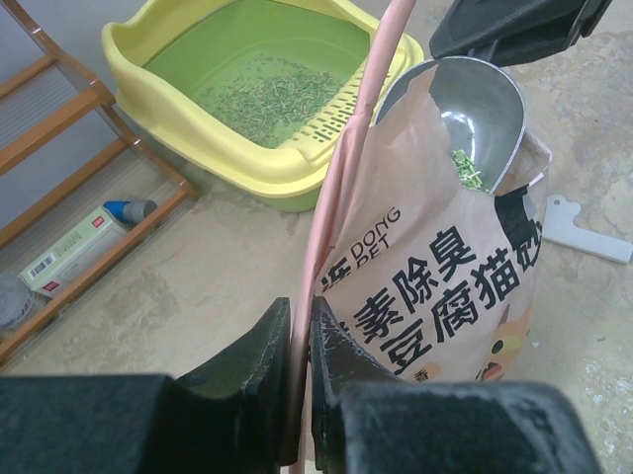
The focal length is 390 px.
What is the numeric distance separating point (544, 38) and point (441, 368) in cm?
20.5

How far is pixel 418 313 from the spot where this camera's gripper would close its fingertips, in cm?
7.3

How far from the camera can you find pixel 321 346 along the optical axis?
96mm

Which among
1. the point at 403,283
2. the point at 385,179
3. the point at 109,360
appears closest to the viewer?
the point at 385,179

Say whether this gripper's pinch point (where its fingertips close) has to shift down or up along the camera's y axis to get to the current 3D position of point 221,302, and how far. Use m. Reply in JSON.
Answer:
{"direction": "down", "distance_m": 0.044}

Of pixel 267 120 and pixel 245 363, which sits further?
pixel 267 120

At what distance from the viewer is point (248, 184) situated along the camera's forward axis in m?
0.391

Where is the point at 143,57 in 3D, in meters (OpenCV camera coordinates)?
(-0.244, -0.251, 0.523)

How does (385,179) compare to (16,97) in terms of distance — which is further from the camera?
(16,97)

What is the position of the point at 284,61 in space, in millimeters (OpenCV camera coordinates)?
(-59, -284, 608)

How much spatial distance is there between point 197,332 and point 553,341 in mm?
350

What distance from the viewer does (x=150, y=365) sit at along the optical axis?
0.403m

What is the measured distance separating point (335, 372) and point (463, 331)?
5.86 inches

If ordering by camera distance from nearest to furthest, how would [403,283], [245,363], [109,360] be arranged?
[245,363] → [403,283] → [109,360]

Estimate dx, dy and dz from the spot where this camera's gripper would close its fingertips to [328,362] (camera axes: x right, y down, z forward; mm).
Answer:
(10, 2, -63)

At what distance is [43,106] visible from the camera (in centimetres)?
46.5

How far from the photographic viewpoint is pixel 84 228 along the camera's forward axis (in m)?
0.440

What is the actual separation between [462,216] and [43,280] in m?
0.441

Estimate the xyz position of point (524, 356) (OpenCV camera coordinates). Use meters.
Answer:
(0.182, 0.105, 0.342)

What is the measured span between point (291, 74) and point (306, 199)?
0.875 ft

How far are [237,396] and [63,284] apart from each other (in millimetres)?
470

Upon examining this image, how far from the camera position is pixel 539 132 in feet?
1.501

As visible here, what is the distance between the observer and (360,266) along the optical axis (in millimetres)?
168

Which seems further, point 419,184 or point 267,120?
point 267,120

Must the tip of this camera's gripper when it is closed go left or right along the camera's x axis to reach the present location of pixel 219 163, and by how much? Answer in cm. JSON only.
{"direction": "left", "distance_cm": 10.2}

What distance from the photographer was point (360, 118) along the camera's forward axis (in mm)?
127

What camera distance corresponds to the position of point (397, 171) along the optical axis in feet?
0.542
